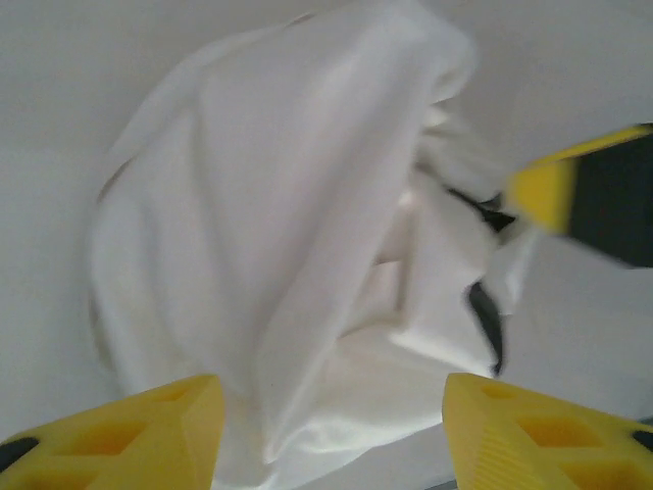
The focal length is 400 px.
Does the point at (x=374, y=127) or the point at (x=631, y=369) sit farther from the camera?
The point at (x=631, y=369) is further.
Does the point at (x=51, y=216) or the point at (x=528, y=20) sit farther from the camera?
The point at (x=528, y=20) is further.
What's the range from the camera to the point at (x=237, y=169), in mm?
Roughly 219 millimeters.
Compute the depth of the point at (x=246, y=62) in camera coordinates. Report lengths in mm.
Around 217 millimeters.
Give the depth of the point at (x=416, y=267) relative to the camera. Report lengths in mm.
Roughly 216 millimeters from the viewpoint.
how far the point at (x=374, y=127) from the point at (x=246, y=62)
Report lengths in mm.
~78 millimeters
